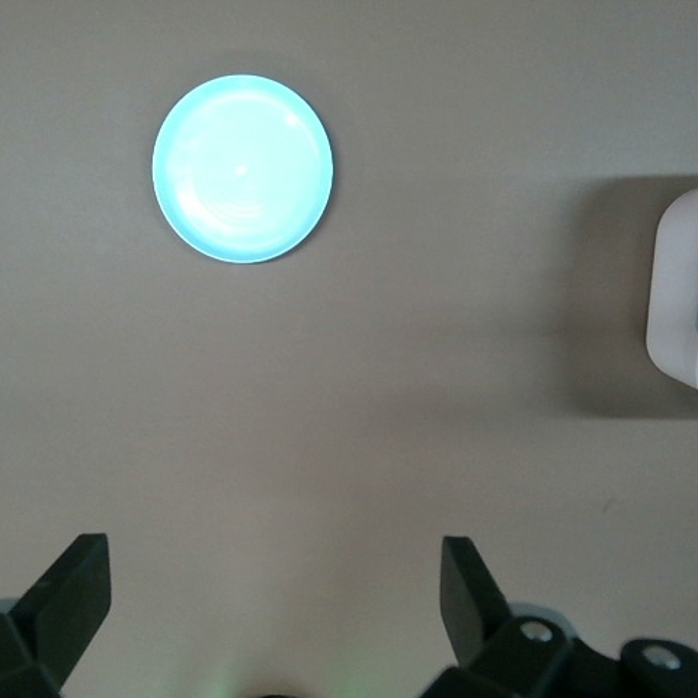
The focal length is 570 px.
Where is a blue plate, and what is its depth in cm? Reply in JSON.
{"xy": [242, 151], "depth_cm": 58.4}
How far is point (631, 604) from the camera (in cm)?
65.6
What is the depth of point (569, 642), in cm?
10.2
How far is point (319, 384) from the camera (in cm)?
62.8
